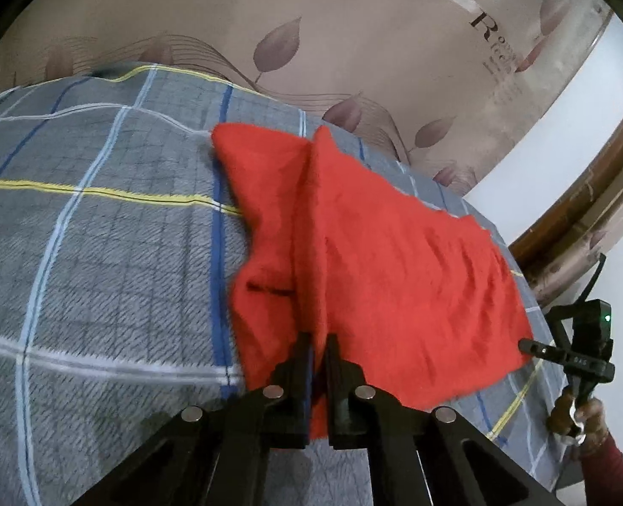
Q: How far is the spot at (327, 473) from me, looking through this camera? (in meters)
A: 0.090
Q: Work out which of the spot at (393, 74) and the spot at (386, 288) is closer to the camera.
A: spot at (386, 288)
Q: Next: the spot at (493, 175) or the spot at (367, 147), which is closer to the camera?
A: spot at (367, 147)
